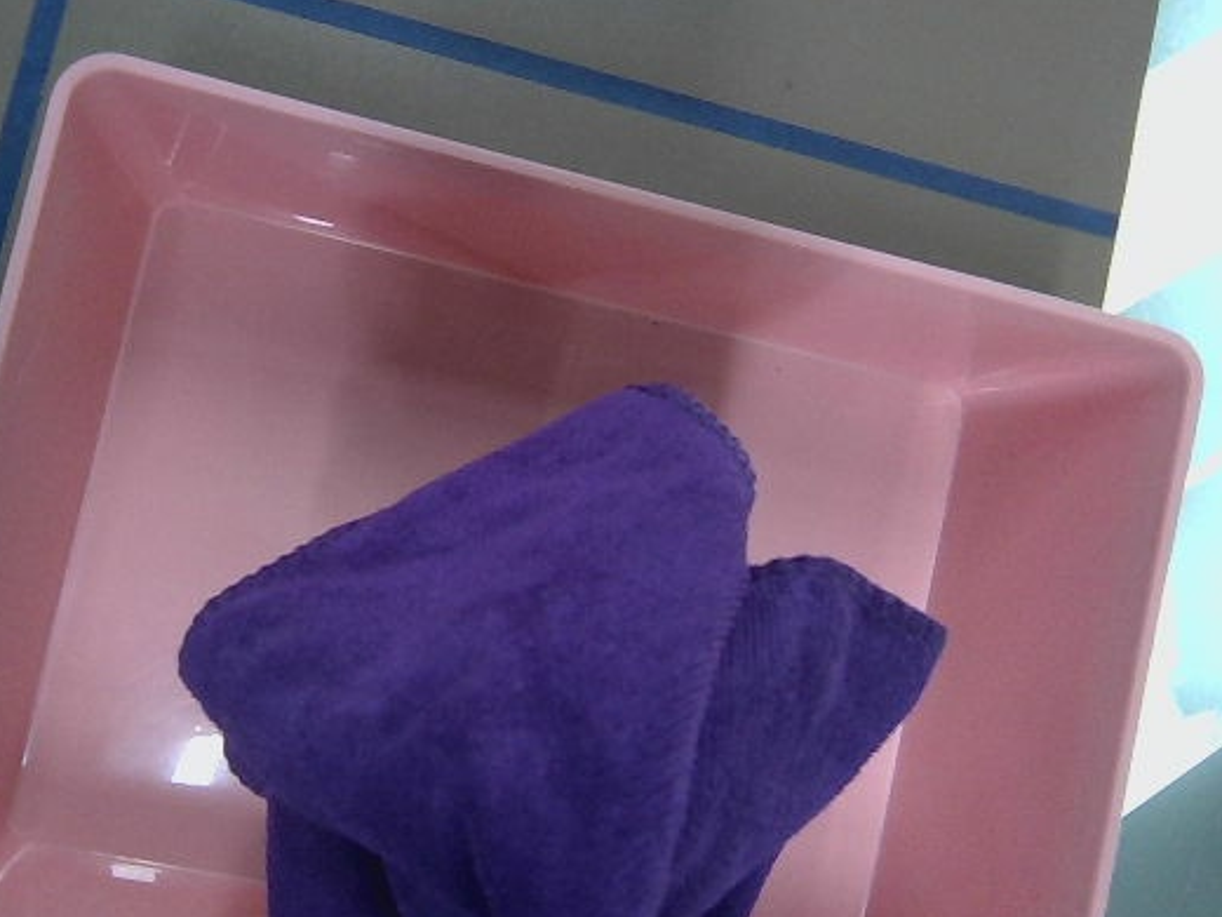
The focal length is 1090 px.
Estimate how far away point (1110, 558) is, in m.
0.324
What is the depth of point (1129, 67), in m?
0.422
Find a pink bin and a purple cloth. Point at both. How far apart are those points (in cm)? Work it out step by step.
Pink bin: at (276, 309), depth ≈ 37.3 cm
Purple cloth: at (536, 730), depth ≈ 16.3 cm
Gap across the image ≈ 11.7 cm
Depth gap = 37.3 - 16.3 = 21.0 cm
Total distance = √(gap across the image² + depth gap²) = √(11.7² + 21.0²) = 24.0 cm
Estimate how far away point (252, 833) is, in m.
0.368
